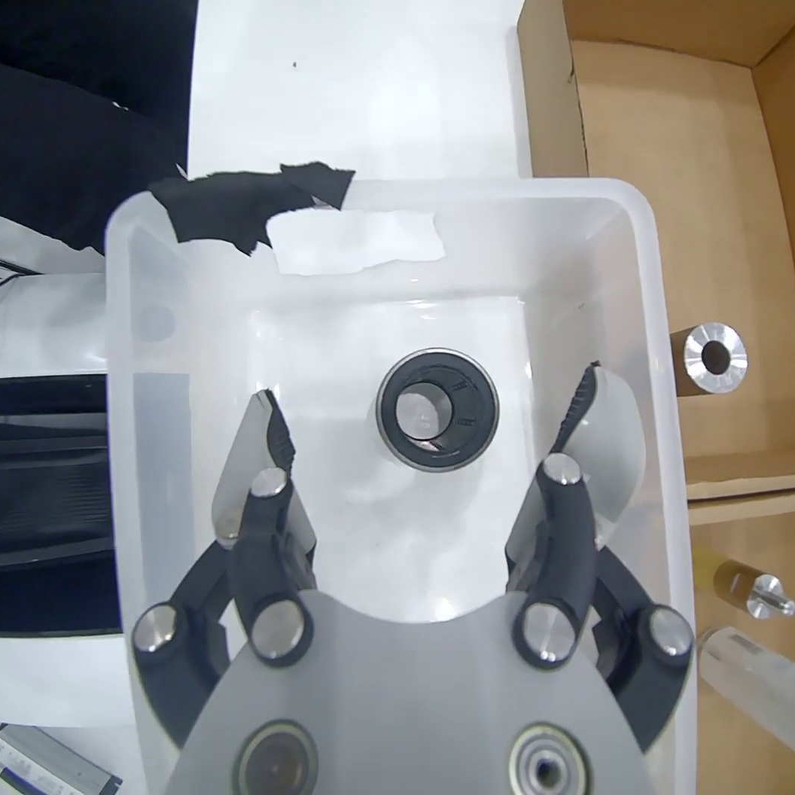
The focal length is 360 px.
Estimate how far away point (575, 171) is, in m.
0.180
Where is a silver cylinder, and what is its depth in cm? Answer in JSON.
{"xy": [711, 363], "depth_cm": 18.6}
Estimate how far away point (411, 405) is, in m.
0.217
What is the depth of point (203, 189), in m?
0.118
